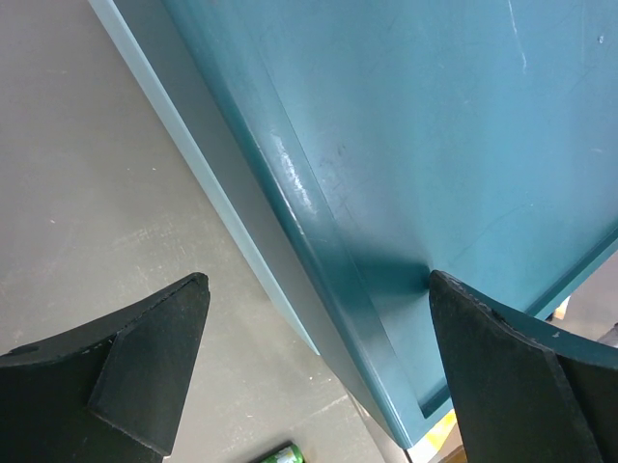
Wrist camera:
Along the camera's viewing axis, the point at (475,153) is 14.4 cm out.
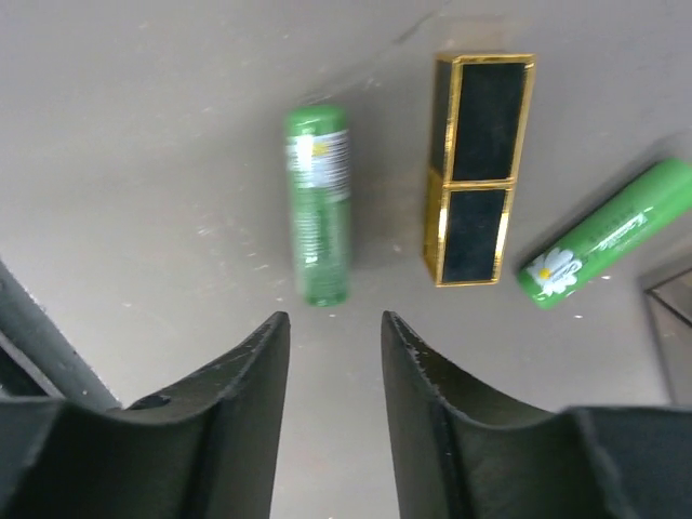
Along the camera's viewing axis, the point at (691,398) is 22.2 cm out.
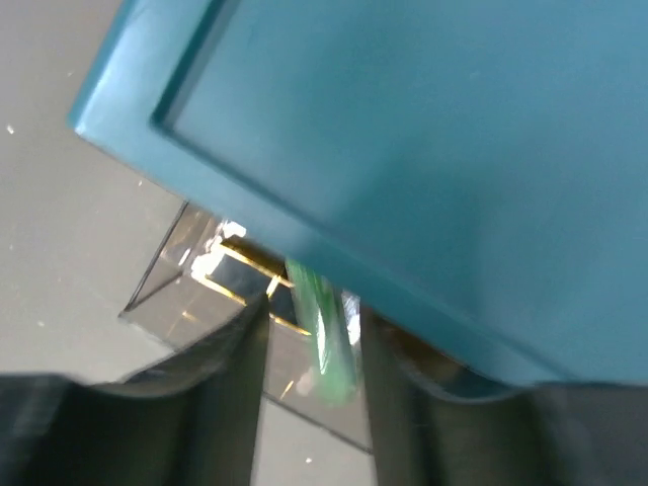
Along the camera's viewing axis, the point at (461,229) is 7.9 cm out.
